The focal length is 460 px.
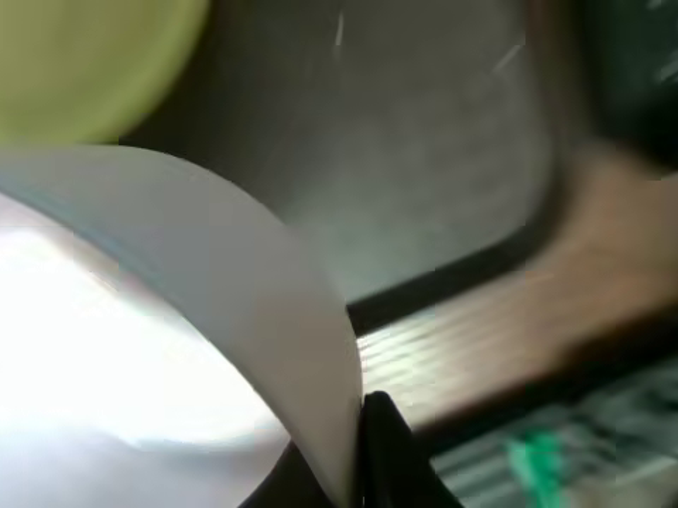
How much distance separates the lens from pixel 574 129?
19.5cm

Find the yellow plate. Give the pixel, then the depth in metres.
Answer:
[34, 64], 0.168 metres

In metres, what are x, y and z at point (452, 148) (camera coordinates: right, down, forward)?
(0.048, -0.045, 0.193)

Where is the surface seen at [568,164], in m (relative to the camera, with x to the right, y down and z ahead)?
(0.102, -0.040, 0.200)

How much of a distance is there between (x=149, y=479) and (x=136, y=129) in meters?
0.126

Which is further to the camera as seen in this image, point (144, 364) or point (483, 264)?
point (483, 264)

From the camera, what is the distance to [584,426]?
24.3 cm

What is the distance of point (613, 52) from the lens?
187mm

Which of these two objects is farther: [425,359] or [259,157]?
[425,359]

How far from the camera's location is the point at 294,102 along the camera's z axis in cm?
18.1

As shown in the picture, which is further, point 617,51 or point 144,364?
point 617,51

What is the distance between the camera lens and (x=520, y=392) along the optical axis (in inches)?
9.49

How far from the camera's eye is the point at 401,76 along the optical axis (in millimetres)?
181

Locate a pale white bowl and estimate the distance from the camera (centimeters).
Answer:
(105, 325), 11.7 centimeters

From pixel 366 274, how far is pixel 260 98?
3.44 inches

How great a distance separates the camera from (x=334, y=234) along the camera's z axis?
20.1cm

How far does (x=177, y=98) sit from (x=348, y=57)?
0.068 metres

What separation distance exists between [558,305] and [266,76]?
0.567ft

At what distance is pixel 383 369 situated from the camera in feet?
0.743
